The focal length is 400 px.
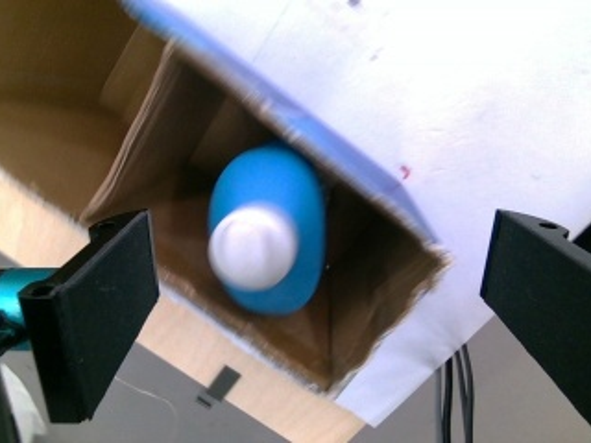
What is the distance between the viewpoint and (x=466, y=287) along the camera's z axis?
1.169 feet

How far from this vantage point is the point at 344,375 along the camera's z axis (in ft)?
0.659

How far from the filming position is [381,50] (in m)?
0.306

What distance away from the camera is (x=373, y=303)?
22.2 cm

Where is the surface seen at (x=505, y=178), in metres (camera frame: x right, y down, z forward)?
(0.168, -0.035, 0.326)

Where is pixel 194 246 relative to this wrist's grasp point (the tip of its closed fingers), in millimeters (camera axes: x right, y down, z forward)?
(-69, 8, 134)

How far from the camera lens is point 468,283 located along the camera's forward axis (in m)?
0.355

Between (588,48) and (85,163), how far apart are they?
0.359 meters

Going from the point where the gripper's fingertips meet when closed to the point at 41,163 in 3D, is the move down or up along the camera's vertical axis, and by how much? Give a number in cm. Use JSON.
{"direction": "up", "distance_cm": 4.0}

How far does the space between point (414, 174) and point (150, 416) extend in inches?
44.03

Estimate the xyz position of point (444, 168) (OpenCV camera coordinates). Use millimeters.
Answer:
(120, -43, 328)

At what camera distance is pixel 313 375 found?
209 mm

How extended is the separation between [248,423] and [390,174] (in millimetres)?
970

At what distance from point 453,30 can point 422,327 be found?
250 mm

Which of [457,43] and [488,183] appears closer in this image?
[457,43]

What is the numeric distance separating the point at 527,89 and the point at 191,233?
0.885 ft

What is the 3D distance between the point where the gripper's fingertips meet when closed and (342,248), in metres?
0.246

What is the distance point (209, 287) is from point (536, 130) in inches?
10.79

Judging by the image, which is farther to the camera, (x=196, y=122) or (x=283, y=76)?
(x=283, y=76)

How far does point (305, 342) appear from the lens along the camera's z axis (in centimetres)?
23.2

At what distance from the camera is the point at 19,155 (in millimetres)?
212

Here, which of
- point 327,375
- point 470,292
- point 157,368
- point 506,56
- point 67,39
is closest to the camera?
point 327,375

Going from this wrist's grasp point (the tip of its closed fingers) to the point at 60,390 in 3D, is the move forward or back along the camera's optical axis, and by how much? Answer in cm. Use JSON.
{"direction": "back", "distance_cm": 4.6}

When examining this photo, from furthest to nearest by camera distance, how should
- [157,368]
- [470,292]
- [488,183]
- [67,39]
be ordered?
[157,368], [470,292], [488,183], [67,39]

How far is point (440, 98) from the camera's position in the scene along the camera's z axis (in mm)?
313

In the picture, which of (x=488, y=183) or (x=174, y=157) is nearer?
(x=174, y=157)

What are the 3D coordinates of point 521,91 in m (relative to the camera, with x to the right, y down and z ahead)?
(0.171, -0.099, 0.307)
